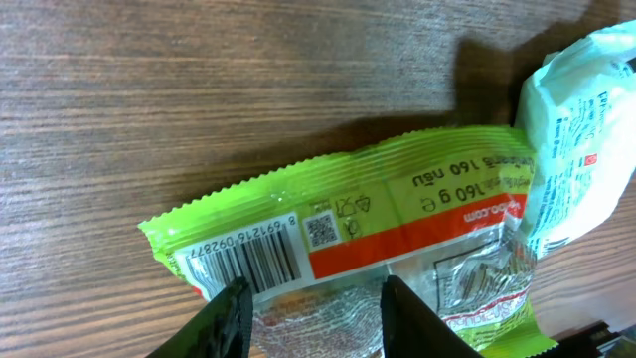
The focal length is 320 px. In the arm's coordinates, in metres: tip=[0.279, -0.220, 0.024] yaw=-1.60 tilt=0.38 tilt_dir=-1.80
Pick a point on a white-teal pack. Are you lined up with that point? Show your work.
White-teal pack: pixel (577, 103)
Going straight down, the gripper lands at: (316, 294)
Error right in the image ≈ 0.095 m
Error up in the image ≈ 0.047 m
Image right, in the arm's axes = (cos(yaw), sin(yaw)) = (cos(-1.60), sin(-1.60)) = (-0.029, -1.000)
Image up, in the arm's axes = (-sin(yaw), cos(yaw)) = (1.000, -0.029)
Move = error right · image right + error up · image up = 0.095 · (-0.029, -1.000) + 0.047 · (1.000, -0.029) = (0.044, -0.096) m
Target = tip + move = (0.279, -0.220) + (0.044, -0.096) = (0.323, -0.316) m
Distance to move = √(0.044² + (-0.096)²) = 0.106 m
Lined up (within 0.02 m)? 0.106 ≥ 0.02, so no
